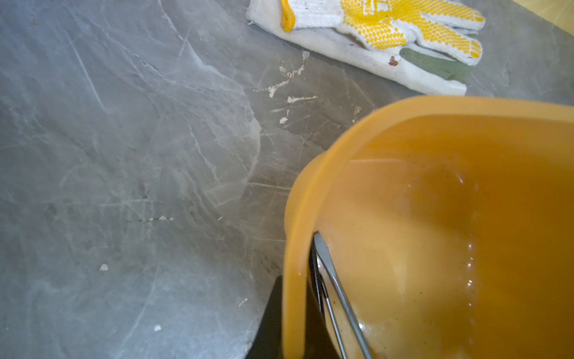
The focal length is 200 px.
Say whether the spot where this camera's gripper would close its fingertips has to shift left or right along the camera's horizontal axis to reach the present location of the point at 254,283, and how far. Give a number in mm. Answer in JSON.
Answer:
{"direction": "left", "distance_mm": 24}

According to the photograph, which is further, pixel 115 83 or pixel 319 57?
pixel 319 57

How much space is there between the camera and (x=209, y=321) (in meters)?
0.13

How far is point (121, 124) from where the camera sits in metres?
0.14

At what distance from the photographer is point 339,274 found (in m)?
0.14

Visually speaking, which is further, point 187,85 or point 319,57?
point 319,57

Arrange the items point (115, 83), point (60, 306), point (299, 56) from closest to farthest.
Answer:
point (60, 306)
point (115, 83)
point (299, 56)

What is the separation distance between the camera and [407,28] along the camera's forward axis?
0.19 meters

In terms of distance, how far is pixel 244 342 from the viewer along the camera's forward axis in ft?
0.44

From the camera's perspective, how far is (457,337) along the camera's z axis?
0.16 meters

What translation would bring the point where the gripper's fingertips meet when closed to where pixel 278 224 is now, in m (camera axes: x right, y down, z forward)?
(-0.008, -0.015, 0.057)

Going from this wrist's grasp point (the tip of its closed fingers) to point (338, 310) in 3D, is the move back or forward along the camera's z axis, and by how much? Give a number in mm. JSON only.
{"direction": "forward", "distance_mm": 40}

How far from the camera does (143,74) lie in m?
0.15

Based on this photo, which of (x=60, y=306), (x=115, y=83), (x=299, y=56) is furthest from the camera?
(x=299, y=56)

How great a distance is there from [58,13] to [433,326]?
35.2 cm

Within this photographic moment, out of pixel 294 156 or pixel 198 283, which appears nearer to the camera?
pixel 198 283

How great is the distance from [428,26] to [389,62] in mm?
59

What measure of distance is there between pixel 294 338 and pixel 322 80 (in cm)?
18.1

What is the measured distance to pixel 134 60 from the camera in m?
0.15

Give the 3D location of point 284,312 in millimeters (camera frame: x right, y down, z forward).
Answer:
(-1, 41, 63)

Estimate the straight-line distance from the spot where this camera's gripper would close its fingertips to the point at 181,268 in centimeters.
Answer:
8.1

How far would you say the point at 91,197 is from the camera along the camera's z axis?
5.08 inches

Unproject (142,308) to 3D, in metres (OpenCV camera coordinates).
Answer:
(-0.091, 0.078, 0.125)

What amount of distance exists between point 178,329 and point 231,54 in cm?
19.3

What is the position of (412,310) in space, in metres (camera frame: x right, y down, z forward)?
(0.092, 0.095, 0.149)

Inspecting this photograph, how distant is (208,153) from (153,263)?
3.03 inches

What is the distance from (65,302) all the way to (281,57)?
21.8cm
